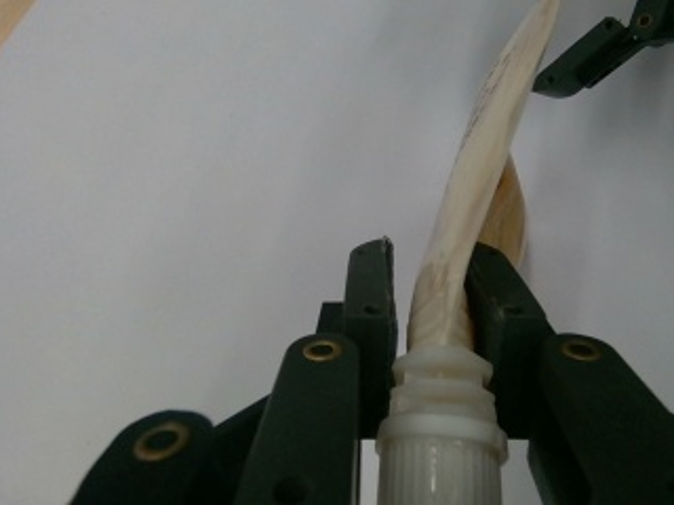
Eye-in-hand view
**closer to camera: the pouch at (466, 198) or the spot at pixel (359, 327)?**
the spot at pixel (359, 327)

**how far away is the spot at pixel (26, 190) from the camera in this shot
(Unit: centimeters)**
29.8 centimeters

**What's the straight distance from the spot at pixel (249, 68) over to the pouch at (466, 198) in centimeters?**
23.3 centimeters

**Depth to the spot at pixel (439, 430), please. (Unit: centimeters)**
6.7 centimeters

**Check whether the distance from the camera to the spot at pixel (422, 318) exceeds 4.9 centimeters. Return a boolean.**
true

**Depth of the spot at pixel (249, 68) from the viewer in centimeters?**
29.3 centimeters

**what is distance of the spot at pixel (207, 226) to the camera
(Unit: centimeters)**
25.6 centimeters

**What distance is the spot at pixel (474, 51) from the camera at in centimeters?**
25.7 centimeters

